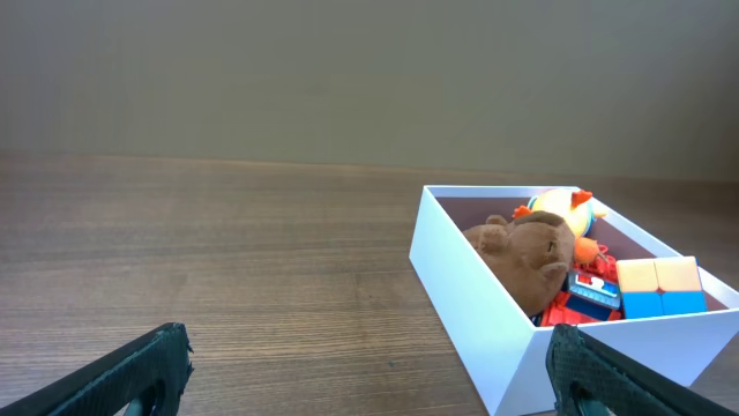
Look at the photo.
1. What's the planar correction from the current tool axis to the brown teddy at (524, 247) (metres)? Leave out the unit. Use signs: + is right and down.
(0.126, 0.090)
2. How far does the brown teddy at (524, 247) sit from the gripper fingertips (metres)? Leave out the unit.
0.244
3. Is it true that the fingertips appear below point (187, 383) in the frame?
no
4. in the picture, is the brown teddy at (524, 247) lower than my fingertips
no
